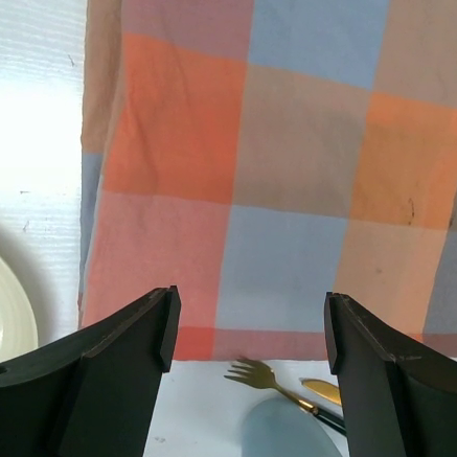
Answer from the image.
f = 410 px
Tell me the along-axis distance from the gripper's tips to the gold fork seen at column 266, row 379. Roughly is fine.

7 centimetres.

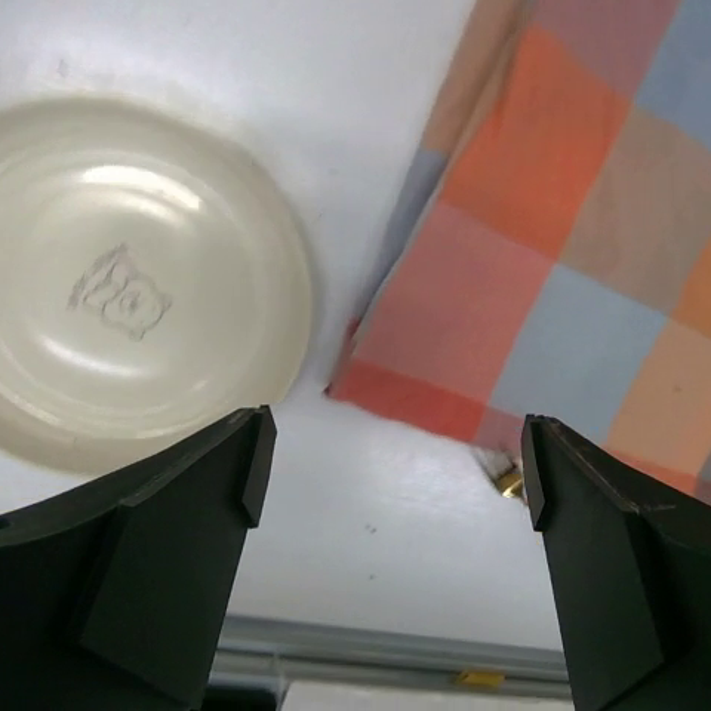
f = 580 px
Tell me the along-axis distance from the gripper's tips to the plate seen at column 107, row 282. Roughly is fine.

15 centimetres.

